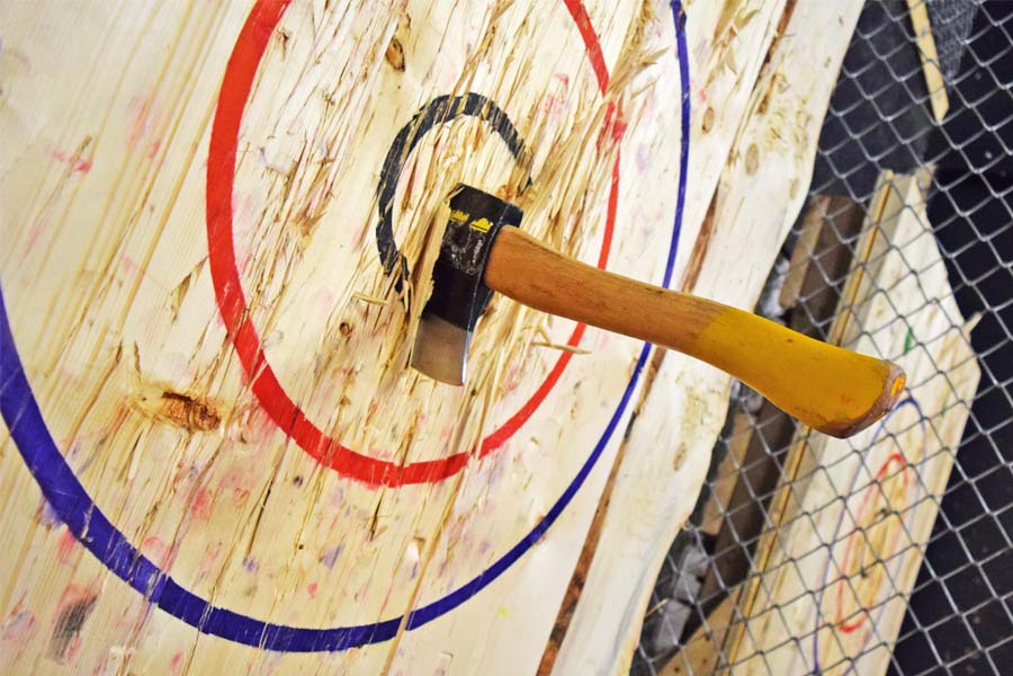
How long is the black axe head at (459,283) from one end to the other in inches? Roughly is fine. Write numbers in words. six inches
Find the depth of the black axe head at (459,283). Report lengths in inches. Roughly is fine. Write numbers in words. forty-four inches
